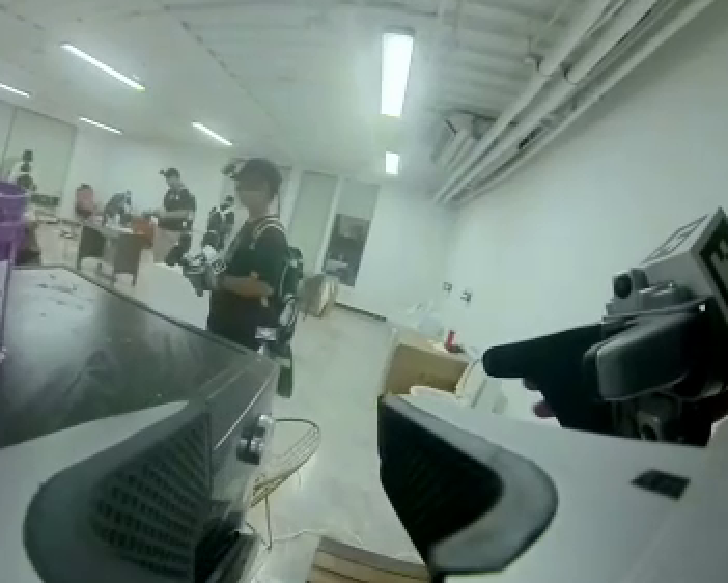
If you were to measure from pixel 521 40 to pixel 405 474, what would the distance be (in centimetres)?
245.6

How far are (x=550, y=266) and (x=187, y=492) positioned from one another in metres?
2.44

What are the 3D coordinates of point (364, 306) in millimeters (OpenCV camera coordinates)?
(3, 220, 4746)

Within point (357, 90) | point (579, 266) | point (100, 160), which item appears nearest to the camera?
point (579, 266)

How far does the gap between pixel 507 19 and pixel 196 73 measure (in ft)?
10.22

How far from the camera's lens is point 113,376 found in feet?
0.86

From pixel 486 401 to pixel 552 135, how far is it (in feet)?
6.53

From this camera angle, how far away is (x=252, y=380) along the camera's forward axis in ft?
1.24

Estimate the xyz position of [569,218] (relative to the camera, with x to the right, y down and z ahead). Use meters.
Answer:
(1.389, -0.443, 1.962)

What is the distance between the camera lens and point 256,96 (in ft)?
10.45

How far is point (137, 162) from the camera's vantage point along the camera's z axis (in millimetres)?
3455

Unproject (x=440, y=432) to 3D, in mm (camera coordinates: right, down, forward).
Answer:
(19, 34, 74)

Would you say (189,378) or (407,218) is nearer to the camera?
(189,378)

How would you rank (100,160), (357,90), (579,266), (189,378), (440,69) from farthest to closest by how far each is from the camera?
(100,160) → (357,90) → (440,69) → (579,266) → (189,378)

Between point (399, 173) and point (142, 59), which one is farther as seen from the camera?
point (399, 173)

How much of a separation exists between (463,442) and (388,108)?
2803 mm

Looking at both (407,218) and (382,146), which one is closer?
(382,146)

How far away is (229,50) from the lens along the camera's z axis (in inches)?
87.71

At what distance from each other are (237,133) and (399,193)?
2.54 meters

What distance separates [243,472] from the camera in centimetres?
34.7

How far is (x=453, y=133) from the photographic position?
3024mm

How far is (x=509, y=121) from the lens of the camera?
2123 millimetres

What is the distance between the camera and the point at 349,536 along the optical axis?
1.35m
